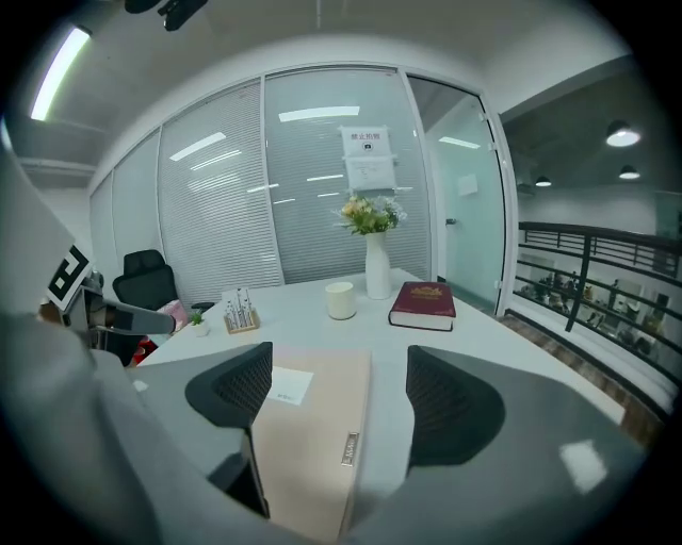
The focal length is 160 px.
* **the spot at 457,199-the spot at 270,133 closer to camera:** spot at 270,133
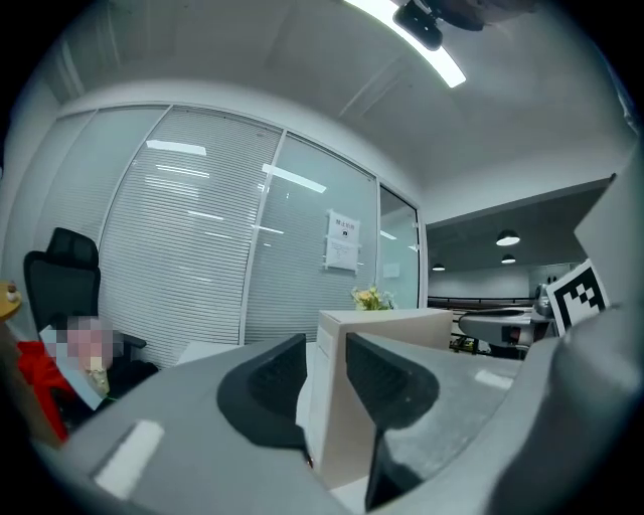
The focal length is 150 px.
* **the spot at 418,176-the spot at 455,259 closer to camera:** spot at 418,176
